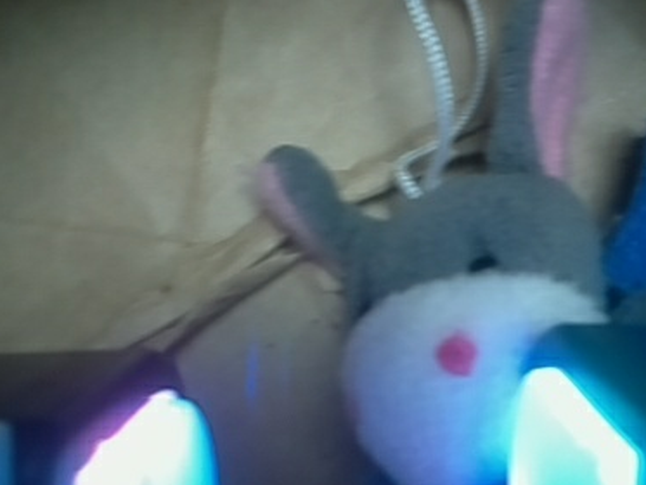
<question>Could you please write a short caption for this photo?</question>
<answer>A gray and white plush animal with pink-lined ears lies on a creased brown surface near the glowing gripper.</answer>
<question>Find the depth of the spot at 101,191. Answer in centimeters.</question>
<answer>10.0 centimetres</answer>
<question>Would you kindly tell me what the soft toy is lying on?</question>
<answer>A creased brown, paper-like surface.</answer>
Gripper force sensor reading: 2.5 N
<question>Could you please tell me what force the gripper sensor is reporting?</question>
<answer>The gripper force sensor is reporting 2.5 N.</answer>
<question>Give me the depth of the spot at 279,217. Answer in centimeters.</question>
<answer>9.3 centimetres</answer>
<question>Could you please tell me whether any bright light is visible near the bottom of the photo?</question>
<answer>Yes, there is.</answer>
